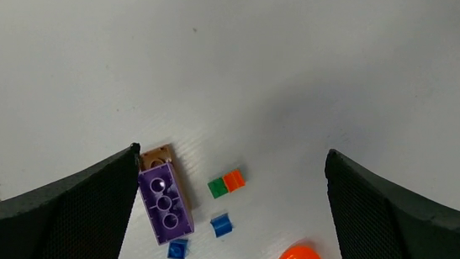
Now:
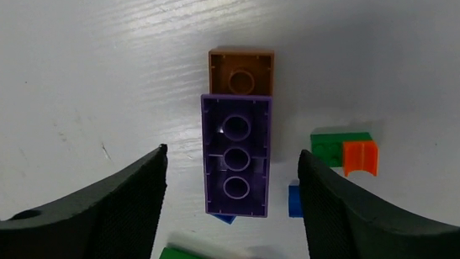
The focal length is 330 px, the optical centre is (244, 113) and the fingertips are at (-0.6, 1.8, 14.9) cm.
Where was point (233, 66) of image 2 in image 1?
[150, 158]
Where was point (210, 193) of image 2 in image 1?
[157, 230]
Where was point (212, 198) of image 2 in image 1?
[159, 233]
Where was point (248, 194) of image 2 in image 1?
[178, 222]
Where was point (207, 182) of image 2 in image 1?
[152, 222]
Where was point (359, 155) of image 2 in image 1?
[233, 180]
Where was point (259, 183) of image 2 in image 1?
[181, 212]
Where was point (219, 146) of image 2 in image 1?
[153, 200]
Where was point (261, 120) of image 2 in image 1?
[169, 177]
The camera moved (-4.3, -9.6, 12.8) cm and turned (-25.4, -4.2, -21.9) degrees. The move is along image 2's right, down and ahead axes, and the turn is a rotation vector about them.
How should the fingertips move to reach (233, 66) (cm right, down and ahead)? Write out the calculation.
Same point in image 1: (150, 158)
Lens distortion: small
Corrected for the turn = (150, 158) rotated by (25.4, 4.2, 21.9) degrees = (189, -24)
Disparity in y = -24 - 66 = -90 px
Pixels from centre = -24 - 113 = -137 px
Depth = (focal length · move down - pixels from centre · move ahead) / disparity = (330 · (-9.6) - (-137) · 12.8) / (-90) = (-3168 - (-1753.6)) / (-90) = -1414.4 / (-90) = 15.7 cm
Right of the camera = (x - centre x) · depth / focal length = (233 - 244) · 15.7 / 330 = -0.5 cm
Down from the camera = (y - centre y) · depth / focal length = (66 - 113) · 15.7 / 330 = -2.2 cm
Offset = (right, down, depth) - fingertips = (-0.5, -2.2, 15.7) - (-0.6, 1.8, 14.9) = (0.1, -4.0, 0.8) cm
Would the fingertips close on that exact spot? no
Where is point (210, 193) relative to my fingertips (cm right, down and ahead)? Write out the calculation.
Same point in image 1: (157, 230)
Lens distortion: small
Corrected for the turn = (157, 230) rotated by (25.4, 4.2, 21.9) degrees = (177, 48)
Disparity in y = 48 - 193 = -145 px
Pixels from centre = 48 - 113 = -65 px
Depth = (focal length · move down - pixels from centre · move ahead) / disparity = (330 · (-9.6) - (-65) · 12.8) / (-145) = (-3168 - (-832)) / (-145) = -2336 / (-145) = 16.1 cm
Right of the camera = (x - centre x) · depth / focal length = (210 - 244) · 16.1 / 330 = -1.7 cm
Down from the camera = (y - centre y) · depth / focal length = (193 - 113) · 16.1 / 330 = 3.9 cm
Offset = (right, down, depth) - fingertips = (-1.7, 3.9, 16.1) - (-0.6, 1.8, 14.9) = (-1.1, 2.1, 1.2) cm
Would the fingertips close on that exact spot? no
